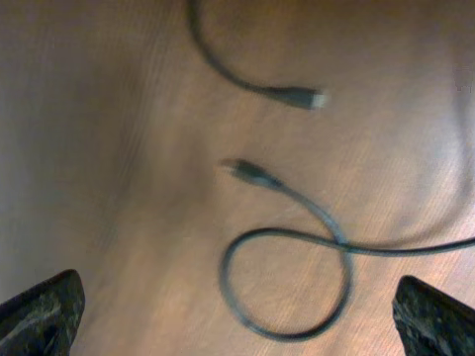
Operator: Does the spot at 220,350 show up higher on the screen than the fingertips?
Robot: No.
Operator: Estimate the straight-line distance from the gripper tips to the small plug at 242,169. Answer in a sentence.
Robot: The small plug at 242,169 lies roughly 198 mm from the fingertips.
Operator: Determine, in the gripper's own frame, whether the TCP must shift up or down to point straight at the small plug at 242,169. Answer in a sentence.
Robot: In the gripper frame, pointing straight at the small plug at 242,169 requires the gripper to move down.
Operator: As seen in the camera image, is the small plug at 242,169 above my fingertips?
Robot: Yes.
